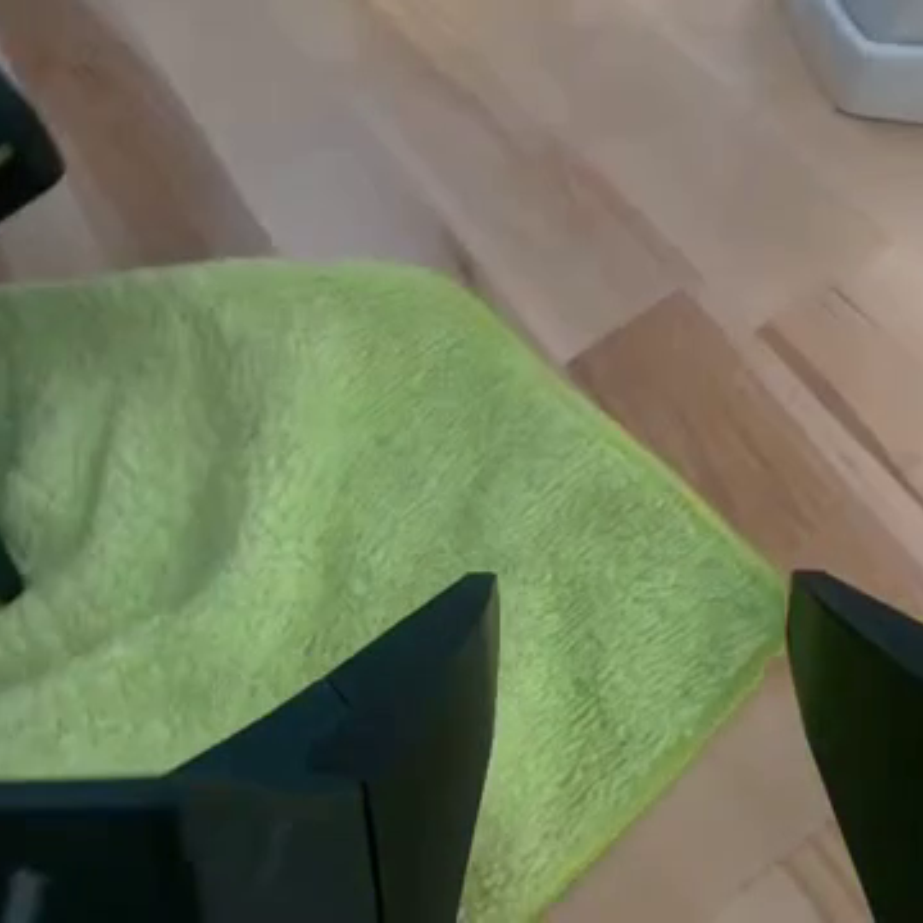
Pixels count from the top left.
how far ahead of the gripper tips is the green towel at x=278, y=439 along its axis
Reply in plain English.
Moving straight along its axis, the tool tip reaches the level of the green towel at x=278, y=439 after 94 millimeters.
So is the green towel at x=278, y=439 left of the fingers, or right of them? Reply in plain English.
Horizontally, the green towel at x=278, y=439 is offset from the gripper to the left.
